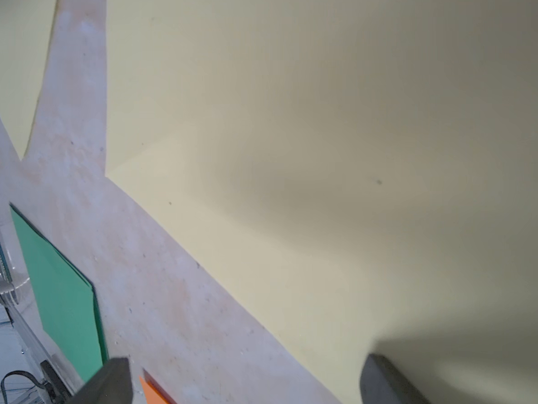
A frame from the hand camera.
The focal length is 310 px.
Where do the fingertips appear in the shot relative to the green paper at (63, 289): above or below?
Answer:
below
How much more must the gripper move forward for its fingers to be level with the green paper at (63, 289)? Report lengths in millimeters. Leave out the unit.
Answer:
156
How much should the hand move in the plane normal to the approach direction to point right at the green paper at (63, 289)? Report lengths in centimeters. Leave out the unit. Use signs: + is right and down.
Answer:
-17.9, 12.2
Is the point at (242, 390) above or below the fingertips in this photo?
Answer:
below
